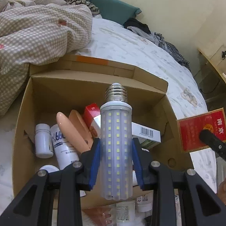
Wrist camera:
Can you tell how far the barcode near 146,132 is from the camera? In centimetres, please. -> Roughly 23.5 cm.
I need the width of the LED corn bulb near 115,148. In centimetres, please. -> Roughly 3.0 cm.
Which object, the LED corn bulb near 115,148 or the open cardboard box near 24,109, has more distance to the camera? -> The open cardboard box.
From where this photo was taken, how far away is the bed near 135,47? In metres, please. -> Roughly 0.623 m.
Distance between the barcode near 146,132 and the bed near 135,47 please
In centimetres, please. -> Roughly 56.6 cm.
